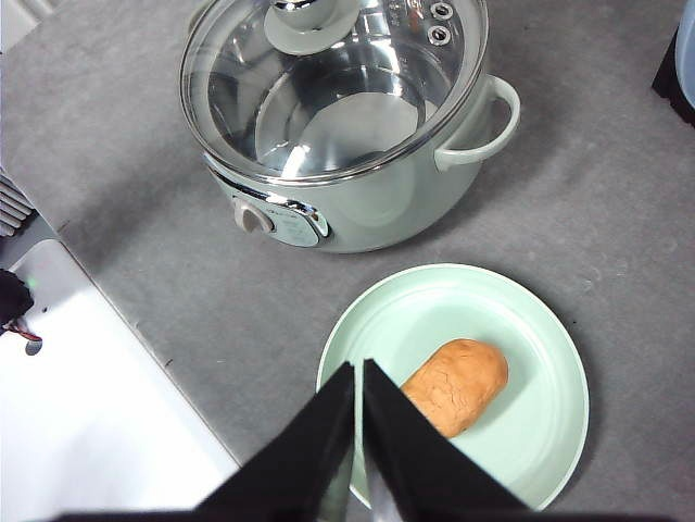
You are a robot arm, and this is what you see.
From where this photo was taken, how far away is the plate at (x=522, y=434)?
[a] 366 millimetres [b] 777 millimetres
Answer:
[a]
So how far away from us is the spot at (x=505, y=325) in this picture?
[a] 395 millimetres [b] 192 millimetres
Answer:
[a]
Checking: how far is the spot at (x=131, y=337) from my camera right now?
[a] 99 millimetres [b] 217 millimetres [c] 475 millimetres
Answer:
[c]
Compute the norm of the vector from the spot at (x=502, y=358) to the spot at (x=38, y=194).
[a] 140 millimetres [b] 277 millimetres [c] 547 millimetres [d] 71 millimetres
Answer:
[c]
Please tell me the depth of the spot at (x=437, y=87) as seen from the camera.
[a] 215 millimetres [b] 442 millimetres [c] 105 millimetres
Answer:
[b]
Distance, the spot at (x=119, y=459) to the plate at (x=522, y=434)?
[a] 201 millimetres [b] 340 millimetres [c] 575 millimetres [d] 972 millimetres
Answer:
[b]
